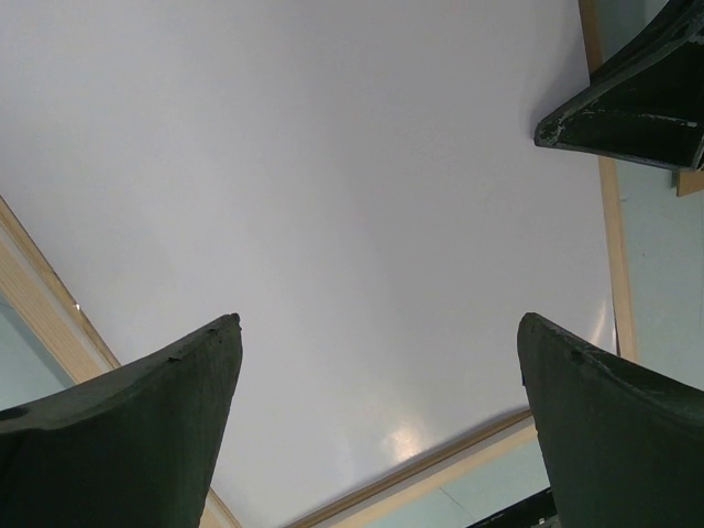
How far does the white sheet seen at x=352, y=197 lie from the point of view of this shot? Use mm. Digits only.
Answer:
275
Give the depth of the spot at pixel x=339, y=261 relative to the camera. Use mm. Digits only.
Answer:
288
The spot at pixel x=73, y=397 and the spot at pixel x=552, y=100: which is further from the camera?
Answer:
spot at pixel x=552, y=100
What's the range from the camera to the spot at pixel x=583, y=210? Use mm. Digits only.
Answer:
311
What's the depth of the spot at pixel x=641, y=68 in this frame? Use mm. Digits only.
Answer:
223
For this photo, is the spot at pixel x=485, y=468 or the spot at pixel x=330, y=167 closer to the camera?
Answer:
spot at pixel x=330, y=167
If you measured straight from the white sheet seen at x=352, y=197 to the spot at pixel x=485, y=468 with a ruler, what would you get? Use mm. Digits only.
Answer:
258
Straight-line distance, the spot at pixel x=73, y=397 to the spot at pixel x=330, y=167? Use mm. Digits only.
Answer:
199
